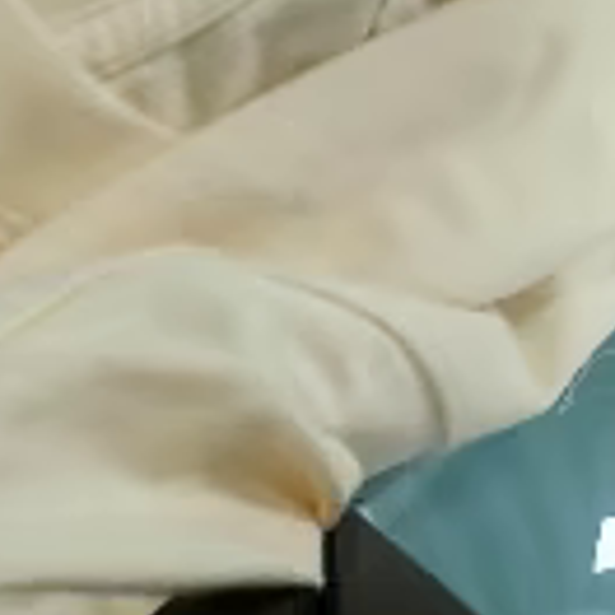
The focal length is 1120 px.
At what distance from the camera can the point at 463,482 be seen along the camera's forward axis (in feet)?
1.022

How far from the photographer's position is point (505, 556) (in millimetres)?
334

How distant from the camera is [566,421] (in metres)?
0.342

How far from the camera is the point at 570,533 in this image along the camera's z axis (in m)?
0.358

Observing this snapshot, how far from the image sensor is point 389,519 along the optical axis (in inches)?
11.51

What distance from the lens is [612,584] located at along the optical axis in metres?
0.384

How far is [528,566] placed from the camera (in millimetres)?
344

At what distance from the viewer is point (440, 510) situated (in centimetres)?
30.6
